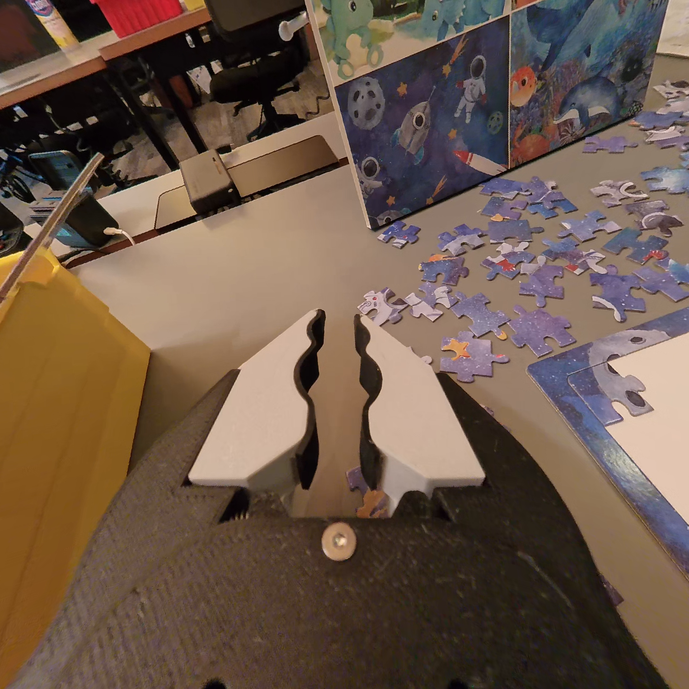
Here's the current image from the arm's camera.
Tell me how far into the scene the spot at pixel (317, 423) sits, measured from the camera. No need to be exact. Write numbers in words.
Nineteen centimetres

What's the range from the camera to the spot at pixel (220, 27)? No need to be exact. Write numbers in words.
Twenty centimetres

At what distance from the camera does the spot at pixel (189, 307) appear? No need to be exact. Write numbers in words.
Twenty-eight centimetres

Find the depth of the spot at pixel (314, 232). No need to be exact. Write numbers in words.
Thirty centimetres

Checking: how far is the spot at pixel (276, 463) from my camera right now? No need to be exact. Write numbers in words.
Seven centimetres

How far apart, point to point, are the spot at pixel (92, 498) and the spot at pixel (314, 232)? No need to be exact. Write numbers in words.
Twenty-seven centimetres

